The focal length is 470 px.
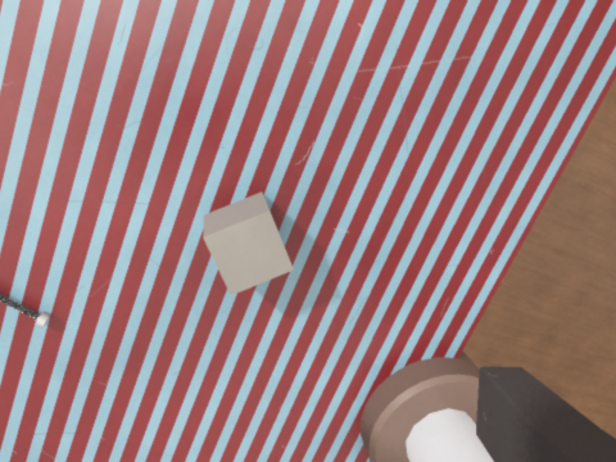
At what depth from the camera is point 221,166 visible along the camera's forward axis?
226 millimetres

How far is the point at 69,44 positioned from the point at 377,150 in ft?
0.482

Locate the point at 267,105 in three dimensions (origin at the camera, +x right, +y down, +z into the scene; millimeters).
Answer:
(-19, -59, 221)

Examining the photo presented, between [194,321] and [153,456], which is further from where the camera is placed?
[153,456]

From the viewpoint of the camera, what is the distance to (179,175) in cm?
22.4

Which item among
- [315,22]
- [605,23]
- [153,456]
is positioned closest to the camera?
[315,22]

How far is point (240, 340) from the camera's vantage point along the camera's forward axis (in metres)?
0.261

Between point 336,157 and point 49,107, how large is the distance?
0.434ft

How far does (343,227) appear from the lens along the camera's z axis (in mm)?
250

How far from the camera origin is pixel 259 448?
0.950 ft

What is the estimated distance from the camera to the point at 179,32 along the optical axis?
203 mm

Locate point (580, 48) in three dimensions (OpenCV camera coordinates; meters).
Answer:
(0.137, -0.092, 0.242)

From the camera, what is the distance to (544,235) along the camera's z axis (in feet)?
3.547

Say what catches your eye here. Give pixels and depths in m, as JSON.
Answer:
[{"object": "block", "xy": [245, 244], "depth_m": 0.209}, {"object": "bolt", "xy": [16, 306], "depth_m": 0.224}]

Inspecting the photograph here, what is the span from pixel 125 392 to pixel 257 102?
0.172m

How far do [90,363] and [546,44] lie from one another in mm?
285

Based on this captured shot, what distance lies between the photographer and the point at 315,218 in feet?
0.804
